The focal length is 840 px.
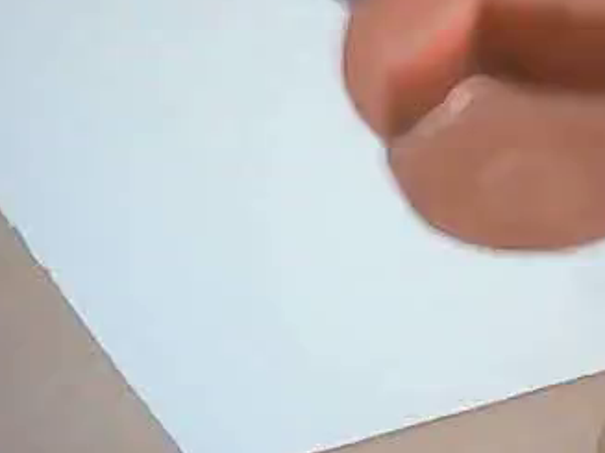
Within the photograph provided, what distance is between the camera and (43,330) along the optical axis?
310mm

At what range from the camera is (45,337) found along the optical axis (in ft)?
1.01

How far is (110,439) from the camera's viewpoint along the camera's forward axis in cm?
30.3

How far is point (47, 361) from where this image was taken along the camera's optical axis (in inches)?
12.05

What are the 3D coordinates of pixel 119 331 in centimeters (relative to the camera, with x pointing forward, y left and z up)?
(31.0, 6.7, -3.9)

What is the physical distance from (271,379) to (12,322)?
0.317 ft

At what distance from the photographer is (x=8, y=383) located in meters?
0.30

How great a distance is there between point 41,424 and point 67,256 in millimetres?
59

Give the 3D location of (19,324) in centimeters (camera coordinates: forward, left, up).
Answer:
(30.8, 10.3, -3.6)

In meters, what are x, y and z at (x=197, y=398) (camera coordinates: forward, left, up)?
(0.310, 0.039, -0.063)

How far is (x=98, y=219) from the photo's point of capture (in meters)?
0.30

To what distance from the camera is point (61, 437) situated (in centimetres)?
29.8

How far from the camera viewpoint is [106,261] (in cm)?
30.2

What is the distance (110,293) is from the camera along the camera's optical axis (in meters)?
0.31
